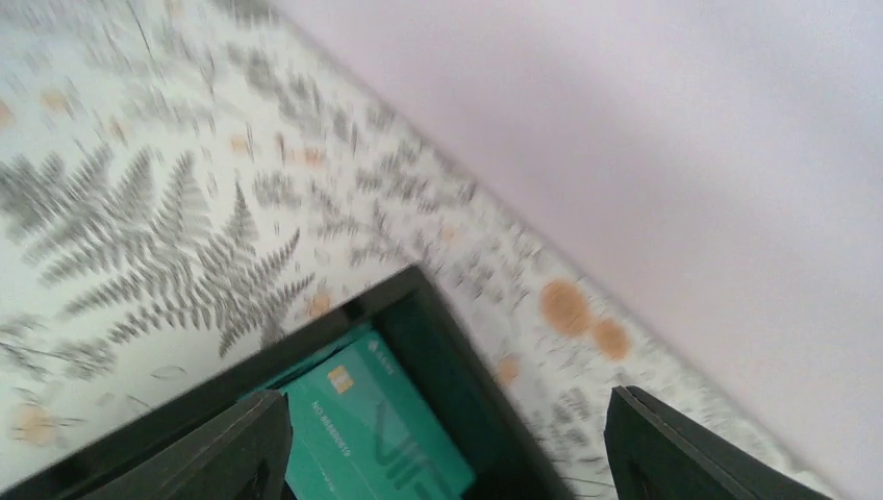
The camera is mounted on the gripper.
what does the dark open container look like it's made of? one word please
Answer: plastic
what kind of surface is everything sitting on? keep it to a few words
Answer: a white surface with a fern pattern
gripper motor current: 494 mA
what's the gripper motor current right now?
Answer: the gripper motor current is 494 mA.
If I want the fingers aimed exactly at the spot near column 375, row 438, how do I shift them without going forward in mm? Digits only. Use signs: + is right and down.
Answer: -35, 89
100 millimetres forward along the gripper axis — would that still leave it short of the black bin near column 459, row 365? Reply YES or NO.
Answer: NO.
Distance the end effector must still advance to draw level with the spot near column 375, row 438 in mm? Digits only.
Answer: 73
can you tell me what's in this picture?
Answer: a gripper's two dark fingers are over a black bin with a flat green item in it, on a white surface printed with grey ferns and orange spots.
